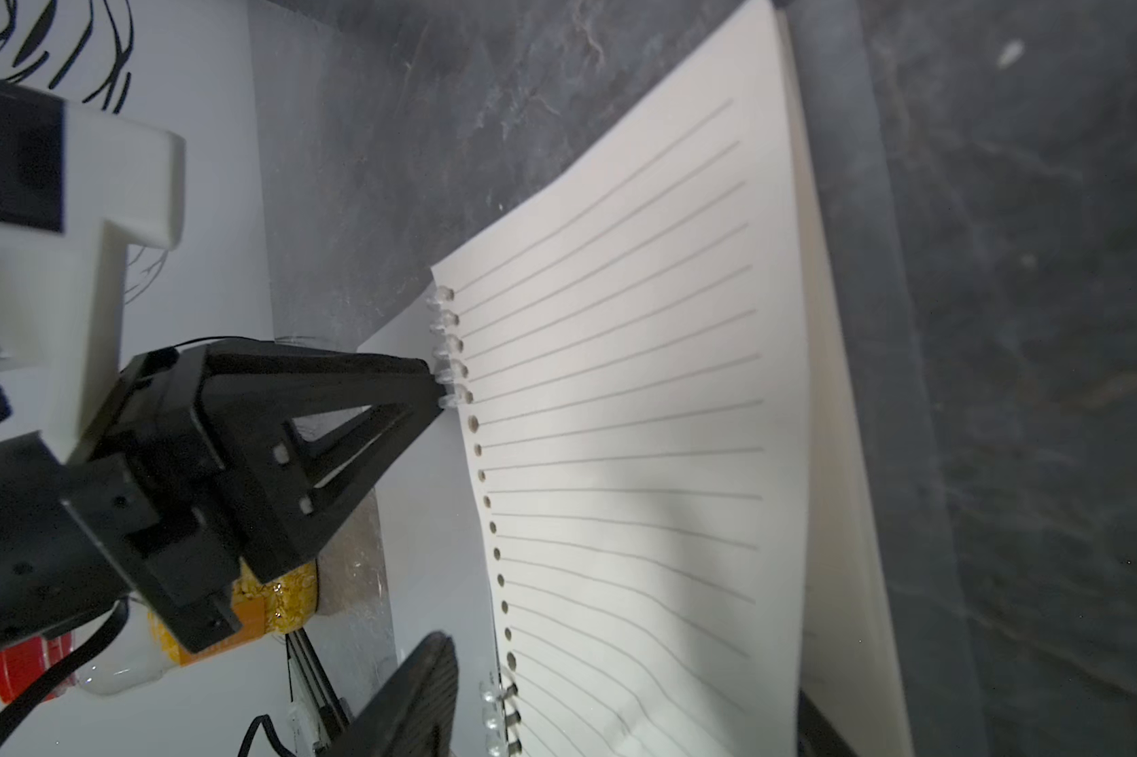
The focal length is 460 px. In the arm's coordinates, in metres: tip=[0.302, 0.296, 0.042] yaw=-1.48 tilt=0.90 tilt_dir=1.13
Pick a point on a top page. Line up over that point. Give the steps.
Top page: at (628, 426)
Spot straight below the gripper: (673, 607)
Gap right in the image: about -0.014 m
Gap up in the image: about 0.041 m
Image right, in the arm's axes = (cos(yaw), sin(yaw)) = (cos(-1.48), sin(-1.48)) = (0.091, -0.996)
Image up, in the arm's axes = (-sin(yaw), cos(yaw)) = (0.996, 0.091)
Move = gap right * image right + gap up * image up = -0.014 * (0.091, -0.996) + 0.041 * (0.996, 0.091) = (0.040, 0.018) m
Target = tip + move = (0.302, 0.296) + (0.040, 0.018) = (0.342, 0.314) m
Distance to move = sqrt(0.040^2 + 0.018^2) = 0.044 m
Lined up to begin with (within 0.02 m)? 0.044 >= 0.02, so no
